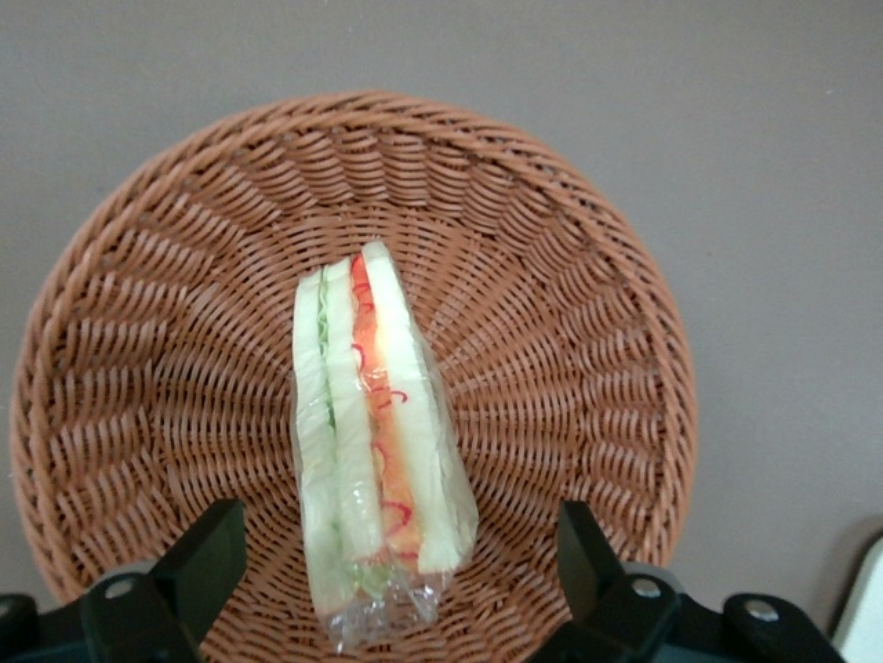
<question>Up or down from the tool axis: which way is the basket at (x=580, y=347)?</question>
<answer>In the gripper's own frame, pointing straight at the basket at (x=580, y=347) requires the gripper to move up.</answer>
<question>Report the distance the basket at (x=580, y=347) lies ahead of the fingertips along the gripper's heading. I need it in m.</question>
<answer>Approximately 0.115 m.</answer>
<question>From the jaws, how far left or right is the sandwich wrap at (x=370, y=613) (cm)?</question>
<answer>1.0 cm left to line up with the sandwich wrap at (x=370, y=613).</answer>
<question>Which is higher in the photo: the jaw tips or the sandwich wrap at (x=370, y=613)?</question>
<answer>The jaw tips are higher in the photo.</answer>
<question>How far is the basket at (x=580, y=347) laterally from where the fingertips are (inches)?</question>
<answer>Something like 3.2 in right.</answer>
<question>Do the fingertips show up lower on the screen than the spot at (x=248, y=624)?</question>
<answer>No.</answer>
